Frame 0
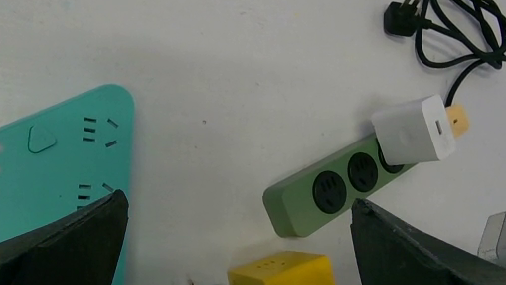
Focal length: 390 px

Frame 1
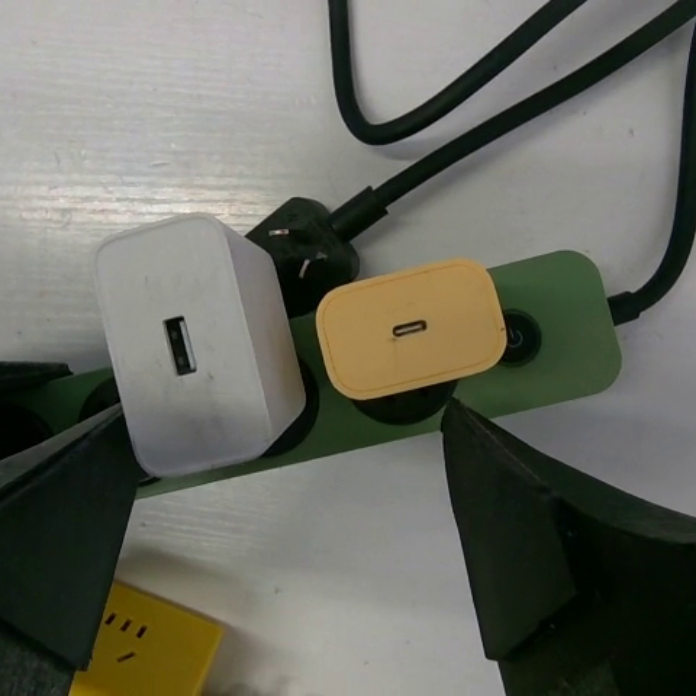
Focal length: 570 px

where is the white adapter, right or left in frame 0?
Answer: right
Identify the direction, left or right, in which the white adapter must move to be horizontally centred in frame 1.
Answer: right
